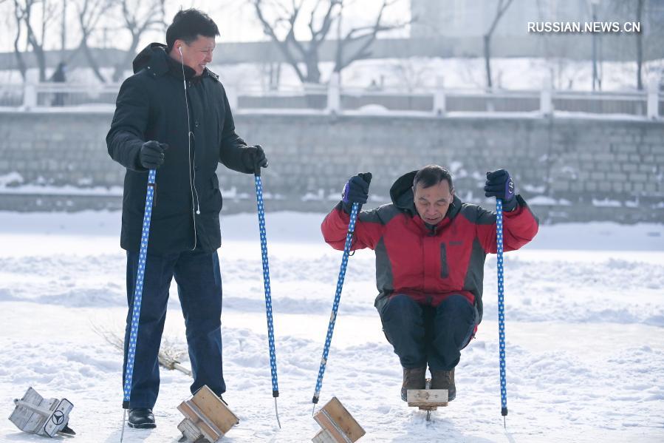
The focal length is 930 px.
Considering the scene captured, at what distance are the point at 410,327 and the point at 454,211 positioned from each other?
0.57 m

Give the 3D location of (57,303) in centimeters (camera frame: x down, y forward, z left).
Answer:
(68, 777, 229)

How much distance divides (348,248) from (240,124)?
19.9 meters

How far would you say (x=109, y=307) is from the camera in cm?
765

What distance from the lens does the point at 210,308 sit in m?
4.12

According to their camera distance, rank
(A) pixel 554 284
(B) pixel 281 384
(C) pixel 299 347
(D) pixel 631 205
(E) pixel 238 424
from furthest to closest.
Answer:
(D) pixel 631 205, (A) pixel 554 284, (C) pixel 299 347, (B) pixel 281 384, (E) pixel 238 424

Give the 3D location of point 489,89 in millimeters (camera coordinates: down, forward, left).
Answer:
(-3296, 23250, -3923)

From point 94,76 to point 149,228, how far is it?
42140 mm

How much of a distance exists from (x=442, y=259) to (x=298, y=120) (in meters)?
19.8

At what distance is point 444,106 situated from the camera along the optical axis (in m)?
23.3

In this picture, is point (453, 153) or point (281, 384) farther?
point (453, 153)

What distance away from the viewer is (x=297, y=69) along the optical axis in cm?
3269

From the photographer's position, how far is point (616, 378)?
4.95 metres

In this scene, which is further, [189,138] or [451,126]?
[451,126]

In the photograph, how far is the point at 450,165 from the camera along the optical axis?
2297 cm

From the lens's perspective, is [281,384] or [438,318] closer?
[438,318]

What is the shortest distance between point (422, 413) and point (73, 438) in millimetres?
1503

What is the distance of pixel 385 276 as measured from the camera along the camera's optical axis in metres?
4.14

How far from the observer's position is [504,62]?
1964 inches

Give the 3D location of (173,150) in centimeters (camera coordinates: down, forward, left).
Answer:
(-31, 403, 68)

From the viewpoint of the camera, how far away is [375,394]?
4.62m

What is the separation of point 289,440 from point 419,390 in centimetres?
58

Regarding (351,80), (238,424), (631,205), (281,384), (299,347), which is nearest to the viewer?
(238,424)
